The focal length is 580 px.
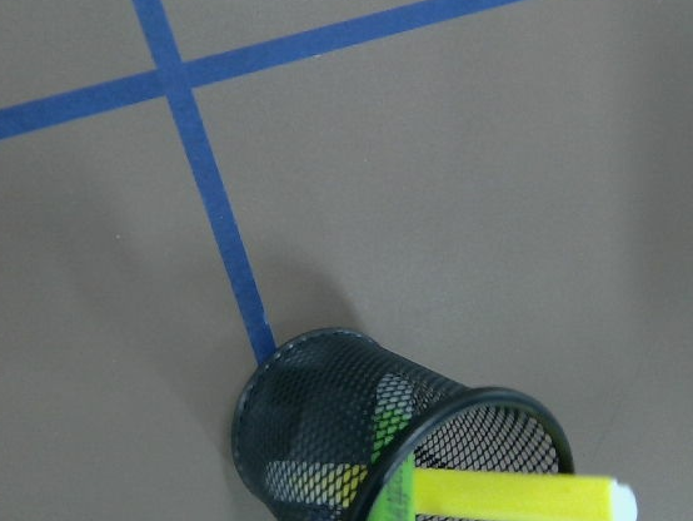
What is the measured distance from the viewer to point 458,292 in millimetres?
275

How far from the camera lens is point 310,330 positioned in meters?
0.255

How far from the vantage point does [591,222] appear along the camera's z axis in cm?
29.1

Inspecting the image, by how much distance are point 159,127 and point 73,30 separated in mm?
44

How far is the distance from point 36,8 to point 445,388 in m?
0.197

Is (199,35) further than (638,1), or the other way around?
(638,1)

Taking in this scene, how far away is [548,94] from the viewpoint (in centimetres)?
27.2

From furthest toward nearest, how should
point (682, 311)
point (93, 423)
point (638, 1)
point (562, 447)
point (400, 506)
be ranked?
point (682, 311) > point (638, 1) > point (93, 423) > point (562, 447) > point (400, 506)

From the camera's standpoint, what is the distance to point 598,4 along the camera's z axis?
0.272m

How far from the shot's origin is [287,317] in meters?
0.251

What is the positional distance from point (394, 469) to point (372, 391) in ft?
0.125

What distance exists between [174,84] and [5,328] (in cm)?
11.3

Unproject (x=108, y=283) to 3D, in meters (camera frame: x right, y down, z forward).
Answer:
(-0.094, 0.009, 0.226)

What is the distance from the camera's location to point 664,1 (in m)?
0.283

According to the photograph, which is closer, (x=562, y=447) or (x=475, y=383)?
(x=562, y=447)

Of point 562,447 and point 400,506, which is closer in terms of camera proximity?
point 400,506

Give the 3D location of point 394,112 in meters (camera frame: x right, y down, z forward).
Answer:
(0.021, -0.064, 0.250)

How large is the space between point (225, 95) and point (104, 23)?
0.050m

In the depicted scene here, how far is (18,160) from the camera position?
8.25 inches

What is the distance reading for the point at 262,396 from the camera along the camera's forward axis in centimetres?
23.8

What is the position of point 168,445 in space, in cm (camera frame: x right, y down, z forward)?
(-7.5, 7.8, 24.4)

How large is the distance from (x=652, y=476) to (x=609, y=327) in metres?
0.101

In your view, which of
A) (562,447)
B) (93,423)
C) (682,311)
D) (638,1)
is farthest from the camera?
(682,311)
